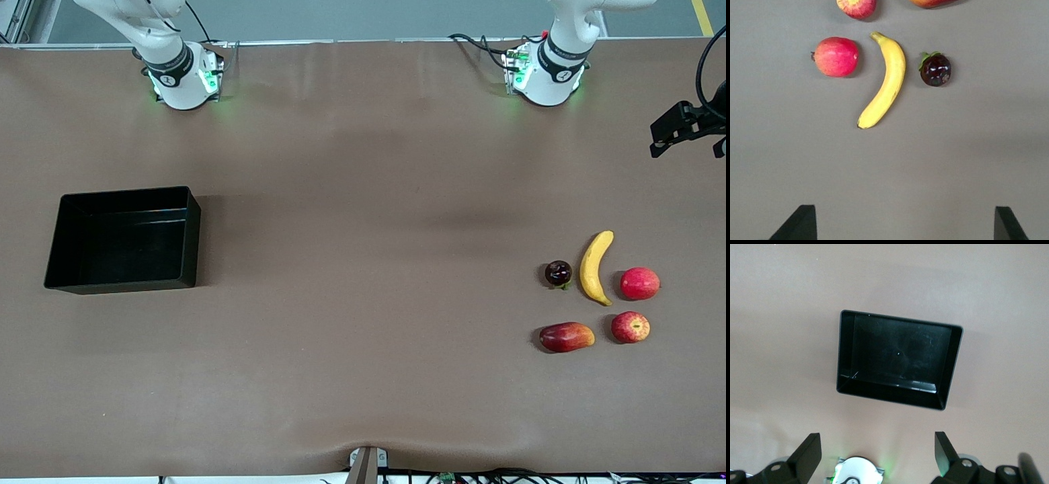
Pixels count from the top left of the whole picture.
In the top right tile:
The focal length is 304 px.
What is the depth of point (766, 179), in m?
0.656
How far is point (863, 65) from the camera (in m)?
0.611
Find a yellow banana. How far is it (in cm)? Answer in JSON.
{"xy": [893, 79], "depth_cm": 57.5}
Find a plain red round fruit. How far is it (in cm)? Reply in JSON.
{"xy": [836, 56], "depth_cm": 54.1}
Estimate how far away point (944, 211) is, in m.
0.657
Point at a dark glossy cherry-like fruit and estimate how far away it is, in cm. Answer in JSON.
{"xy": [936, 70], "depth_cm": 55.5}
